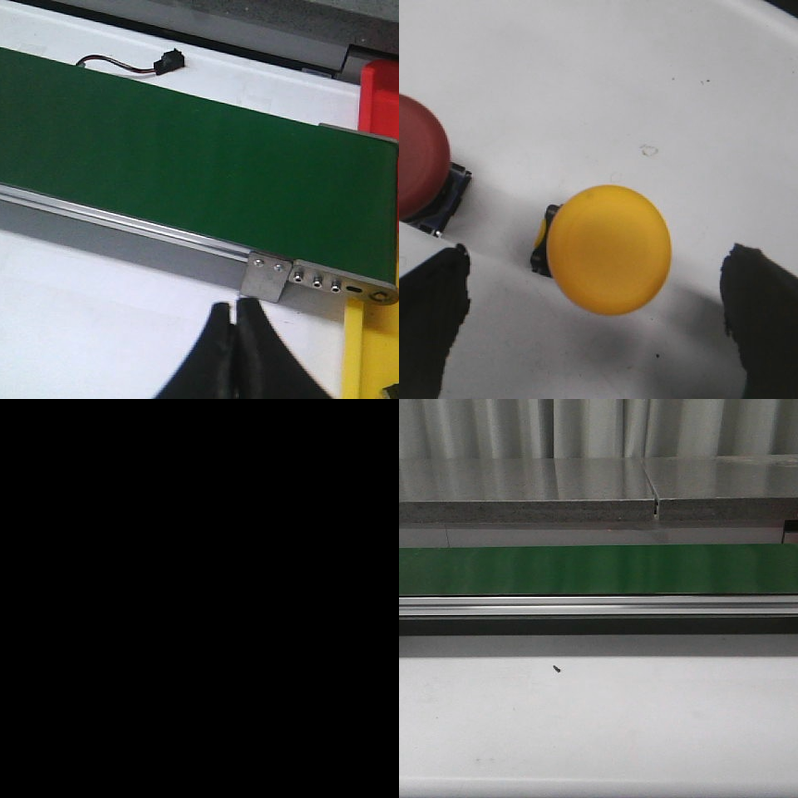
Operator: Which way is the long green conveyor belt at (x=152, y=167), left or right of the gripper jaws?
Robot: left
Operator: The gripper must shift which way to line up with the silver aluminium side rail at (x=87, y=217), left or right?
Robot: left
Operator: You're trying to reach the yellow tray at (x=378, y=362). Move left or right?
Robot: right
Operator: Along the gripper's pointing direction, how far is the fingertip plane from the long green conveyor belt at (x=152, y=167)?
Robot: 271 mm
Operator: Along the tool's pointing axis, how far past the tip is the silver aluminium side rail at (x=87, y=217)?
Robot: 235 mm
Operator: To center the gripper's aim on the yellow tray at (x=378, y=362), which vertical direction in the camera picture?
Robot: down
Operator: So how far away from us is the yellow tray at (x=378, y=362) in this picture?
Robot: 371 mm
